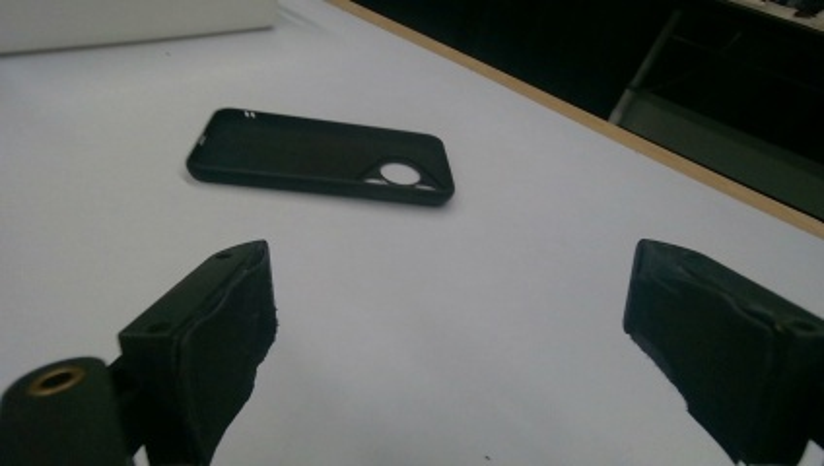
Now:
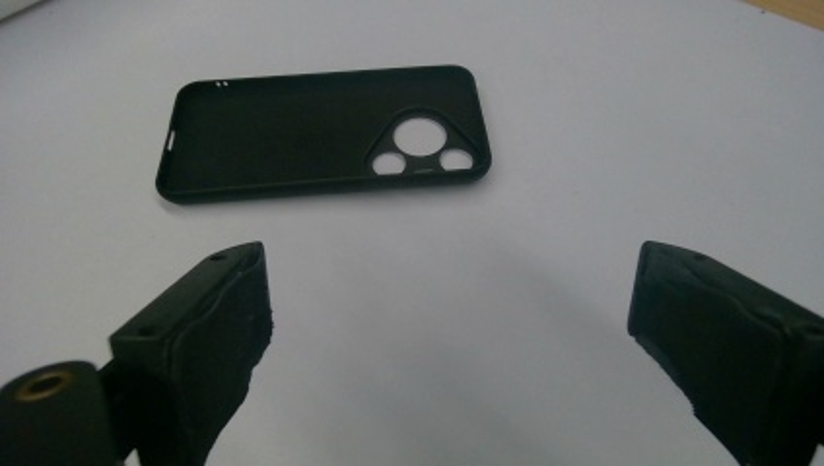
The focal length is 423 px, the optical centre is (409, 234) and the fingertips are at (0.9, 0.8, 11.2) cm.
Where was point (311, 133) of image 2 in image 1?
[317, 154]
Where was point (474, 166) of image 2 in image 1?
[441, 195]
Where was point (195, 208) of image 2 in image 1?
[213, 185]
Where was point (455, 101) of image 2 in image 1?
[428, 158]
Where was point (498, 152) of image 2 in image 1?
[459, 190]
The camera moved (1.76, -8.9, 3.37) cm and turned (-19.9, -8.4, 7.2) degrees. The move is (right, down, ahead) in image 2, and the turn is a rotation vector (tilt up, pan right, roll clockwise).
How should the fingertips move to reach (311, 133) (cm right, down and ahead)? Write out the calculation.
Match in image 1: (317, 154)
Lens distortion: small
Without the rotation = (317, 154) rotated by (19.9, 8.4, -7.2) degrees = (353, -1)
Shift in y = -1 - 133 = -134 px
Pixels from centre = -1 - 234 = -235 px
Depth = (focal length * move down - pixels from centre * move ahead) / shift = (423 * (-8.9) - (-235) * 3.37) / (-134) = (-3764.7 - (-791.95)) / (-134) = -2972.75 / (-134) = 22.2 cm
Right of the camera = (x - centre x) * depth / focal length = (311 - 409) * 22.2 / 423 = -5.1 cm
Down from the camera = (y - centre y) * depth / focal length = (133 - 234) * 22.2 / 423 = -5.3 cm
Offset = (right, down, depth) - fingertips = (-5.1, -5.3, 22.2) - (0.9, 0.8, 11.2) = (-6.0, -6.1, 11.0) cm
Would closing now pinch that exact spot? no
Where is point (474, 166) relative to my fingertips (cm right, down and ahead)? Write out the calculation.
Match in image 1: (441, 195)
Lens distortion: small
Without the rotation = (441, 195) rotated by (19.9, 8.4, -7.2) degrees = (496, 24)
Shift in y = 24 - 166 = -142 px
Pixels from centre = 24 - 234 = -210 px
Depth = (focal length * move down - pixels from centre * move ahead) / shift = (423 * (-8.9) - (-210) * 3.37) / (-142) = (-3764.7 - (-707.7)) / (-142) = -3057 / (-142) = 21.5 cm
Right of the camera = (x - centre x) * depth / focal length = (474 - 409) * 21.5 / 423 = 3.3 cm
Down from the camera = (y - centre y) * depth / focal length = (166 - 234) * 21.5 / 423 = -3.5 cm
Offset = (right, down, depth) - fingertips = (3.3, -3.5, 21.5) - (0.9, 0.8, 11.2) = (2.4, -4.3, 10.3) cm
Would closing now pinch that exact spot? no
